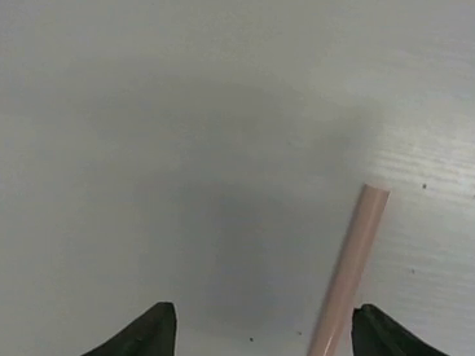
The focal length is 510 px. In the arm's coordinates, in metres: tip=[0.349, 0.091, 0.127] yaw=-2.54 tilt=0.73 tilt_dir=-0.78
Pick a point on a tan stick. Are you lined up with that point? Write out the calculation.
Tan stick: pixel (338, 304)
Going straight down, the gripper lands at: (307, 242)
Error right in the image ≈ 0.019 m
Error up in the image ≈ -0.036 m
Image right, in the arm's axes = (cos(yaw), sin(yaw)) = (cos(-2.54), sin(-2.54)) = (-0.824, -0.566)
Image up, in the arm's axes = (-sin(yaw), cos(yaw)) = (0.566, -0.824)
Move = error right * image right + error up * image up = 0.019 * (-0.824, -0.566) + (-0.036) * (0.566, -0.824) = (-0.036, 0.019) m
Goal = tip + move = (0.349, 0.091) + (-0.036, 0.019) = (0.313, 0.110) m
Distance to move = sqrt((-0.036)^2 + 0.019^2) = 0.041 m
Lined up (within 0.02 m)? 0.041 >= 0.02, so no
